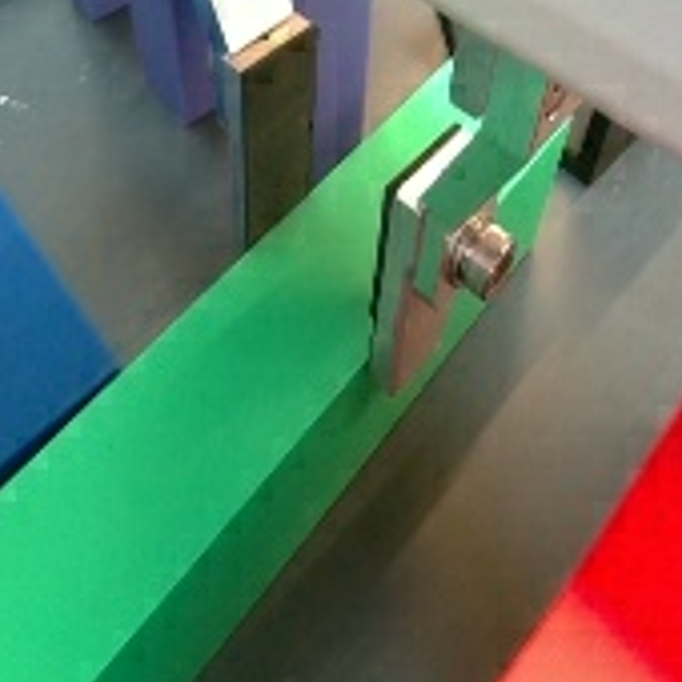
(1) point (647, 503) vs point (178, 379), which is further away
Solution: Point (178, 379).
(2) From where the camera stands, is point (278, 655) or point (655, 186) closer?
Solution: Point (278, 655).
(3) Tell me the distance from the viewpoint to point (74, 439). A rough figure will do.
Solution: 131 mm.
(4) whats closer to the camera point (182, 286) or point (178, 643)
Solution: Point (178, 643).
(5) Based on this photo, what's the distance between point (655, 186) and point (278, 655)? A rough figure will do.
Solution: 179 mm.
